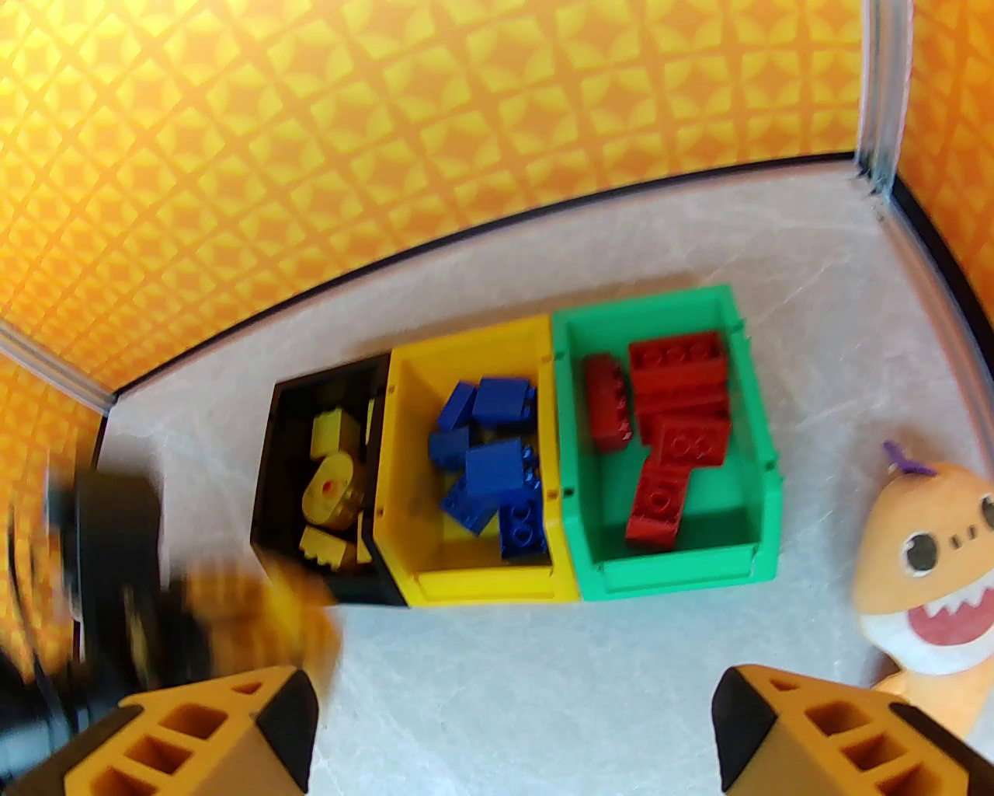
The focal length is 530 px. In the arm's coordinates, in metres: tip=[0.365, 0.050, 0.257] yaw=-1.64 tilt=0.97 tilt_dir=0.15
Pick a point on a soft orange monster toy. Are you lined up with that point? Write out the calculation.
Soft orange monster toy: pixel (932, 560)
Where the gripper would land, going straight down: (628, 670)
Error right in the image ~ 0.178 m
Error up in the image ~ 0.025 m
Image right, in the arm's axes = (cos(yaw), sin(yaw)) = (cos(-1.64), sin(-1.64)) = (-0.069, -0.998)
Image up, in the arm's axes = (-sin(yaw), cos(yaw)) = (0.998, -0.069)
Move = error right * image right + error up * image up = 0.178 * (-0.069, -0.998) + 0.025 * (0.998, -0.069) = (0.013, -0.179) m
Target = tip + move = (0.365, 0.050) + (0.013, -0.179) = (0.378, -0.129) m
Length of the move = sqrt(0.013**2 + (-0.179)**2) = 0.179 m
Lined up (within 0.02 m)? 0.179 >= 0.02, so no
